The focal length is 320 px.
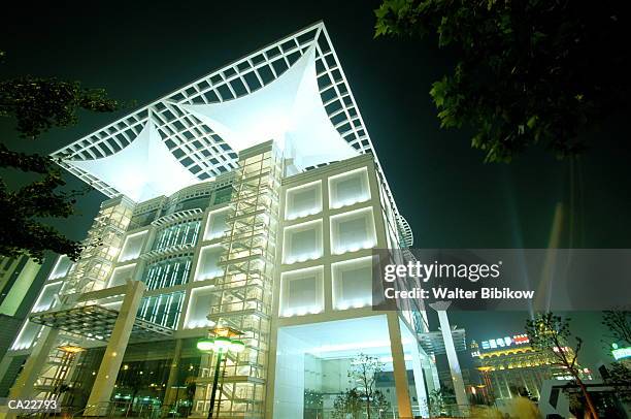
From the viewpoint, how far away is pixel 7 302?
163 feet

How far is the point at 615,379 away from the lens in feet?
65.0

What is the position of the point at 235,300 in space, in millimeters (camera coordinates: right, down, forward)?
(-5884, 6719, 23406)

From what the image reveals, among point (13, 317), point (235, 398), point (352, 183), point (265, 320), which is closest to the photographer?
point (235, 398)

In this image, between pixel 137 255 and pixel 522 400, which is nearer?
pixel 522 400

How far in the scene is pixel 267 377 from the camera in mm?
20562

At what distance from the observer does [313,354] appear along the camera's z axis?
26891 mm

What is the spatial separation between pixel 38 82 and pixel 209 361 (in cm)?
1826

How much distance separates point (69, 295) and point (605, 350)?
61.1 meters

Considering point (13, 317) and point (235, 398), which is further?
point (13, 317)

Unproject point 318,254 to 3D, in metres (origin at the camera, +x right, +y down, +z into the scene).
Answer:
(0.20, 3.43, 24.28)

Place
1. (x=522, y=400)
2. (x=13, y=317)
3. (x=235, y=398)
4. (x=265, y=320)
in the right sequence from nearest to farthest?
(x=522, y=400)
(x=235, y=398)
(x=265, y=320)
(x=13, y=317)

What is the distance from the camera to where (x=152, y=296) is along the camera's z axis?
29.4 metres

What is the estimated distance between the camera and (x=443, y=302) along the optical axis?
3247 centimetres

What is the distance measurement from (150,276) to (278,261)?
15259 millimetres

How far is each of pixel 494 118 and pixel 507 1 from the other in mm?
1617

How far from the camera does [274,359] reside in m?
21.0

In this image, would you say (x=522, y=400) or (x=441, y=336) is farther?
(x=441, y=336)

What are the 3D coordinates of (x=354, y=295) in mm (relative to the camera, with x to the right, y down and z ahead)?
(2598, 5785, 21359)

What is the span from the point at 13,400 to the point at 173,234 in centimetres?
1669

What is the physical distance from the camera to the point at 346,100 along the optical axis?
33.9m

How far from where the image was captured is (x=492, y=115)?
496 centimetres

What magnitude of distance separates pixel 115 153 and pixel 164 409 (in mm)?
29494
